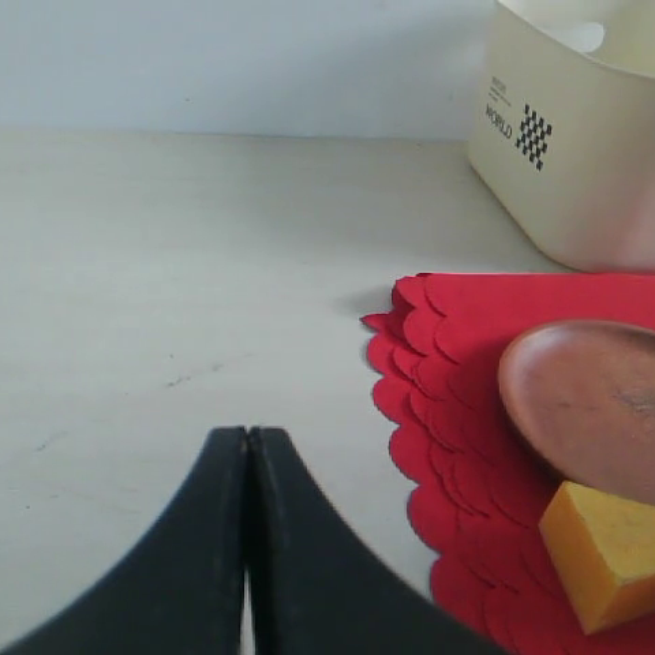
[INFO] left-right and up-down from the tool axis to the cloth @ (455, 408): 11 centimeters right, then 11 centimeters down
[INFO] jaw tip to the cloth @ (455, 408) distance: 27 centimeters
